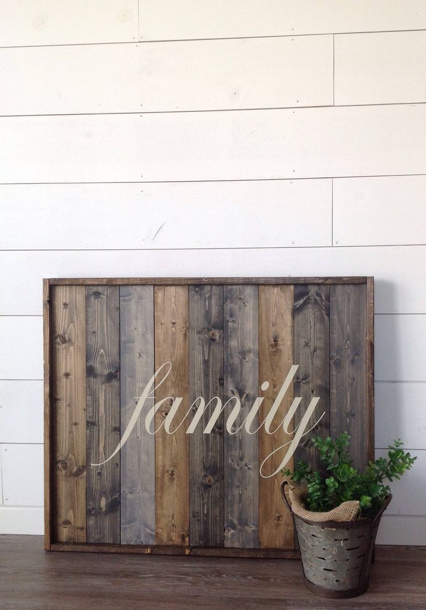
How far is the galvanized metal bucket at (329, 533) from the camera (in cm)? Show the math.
Edges: (283, 481), (361, 594)
Actual size ≈ 34.8 cm
Size in the image = √((361 − 283)² + (594 − 481)²) = 137 px
Focal length ≈ 500 px
Depth = focal length × actual size / size in the image = 500 × 34.8 / 137 = 127.0 cm
